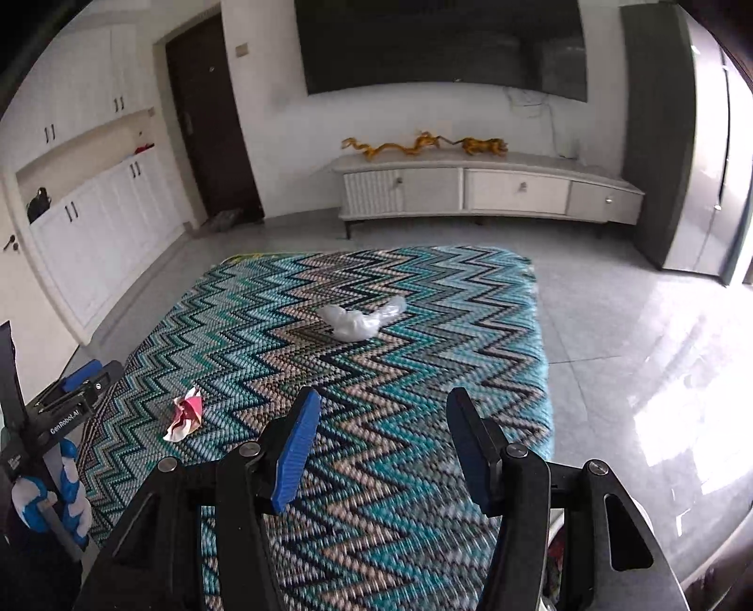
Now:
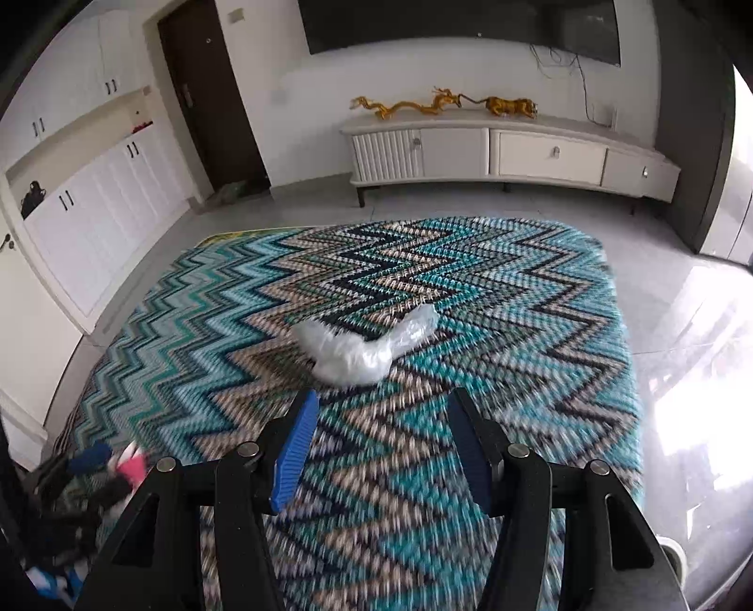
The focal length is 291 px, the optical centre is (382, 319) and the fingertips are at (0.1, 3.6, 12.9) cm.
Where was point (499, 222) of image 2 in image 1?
[452, 249]
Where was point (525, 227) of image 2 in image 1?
[471, 252]
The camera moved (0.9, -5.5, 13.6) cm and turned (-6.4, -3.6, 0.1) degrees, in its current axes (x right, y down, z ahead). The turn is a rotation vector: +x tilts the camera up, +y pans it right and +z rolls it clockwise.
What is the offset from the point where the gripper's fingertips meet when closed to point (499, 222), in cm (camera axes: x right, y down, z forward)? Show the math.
Same point in image 1: (452, 249)
Lens distortion: too large to triangulate
Estimated depth ≈ 28.3 cm
Right of the camera ≈ 12.6 cm
Down from the camera ≈ -10.5 cm
From the fingertips = (right, down, depth) - fingertips = (12.6, -10.5, 28.3) - (0.1, 3.6, 12.9) = (12.5, -14.1, 15.4) cm
Is that point where the fingertips would close? no
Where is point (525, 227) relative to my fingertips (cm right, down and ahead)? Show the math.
Same point in image 1: (471, 252)
Lens distortion: too large to triangulate
Estimated depth ≈ 27.3 cm
Right of the camera ≈ 15.3 cm
Down from the camera ≈ -9.9 cm
From the fingertips = (right, down, depth) - fingertips = (15.3, -9.9, 27.3) - (0.1, 3.6, 12.9) = (15.2, -13.5, 14.4) cm
Is that point where the fingertips would close? no
